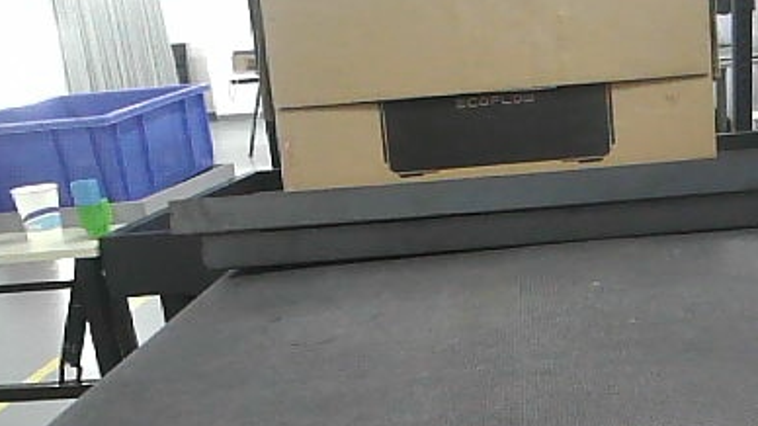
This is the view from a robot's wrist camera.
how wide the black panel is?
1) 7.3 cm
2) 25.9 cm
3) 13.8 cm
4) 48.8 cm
1)
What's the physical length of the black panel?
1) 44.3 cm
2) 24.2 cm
2)
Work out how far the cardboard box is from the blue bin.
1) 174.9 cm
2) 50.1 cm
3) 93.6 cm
3)
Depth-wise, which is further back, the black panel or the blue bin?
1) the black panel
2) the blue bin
2)
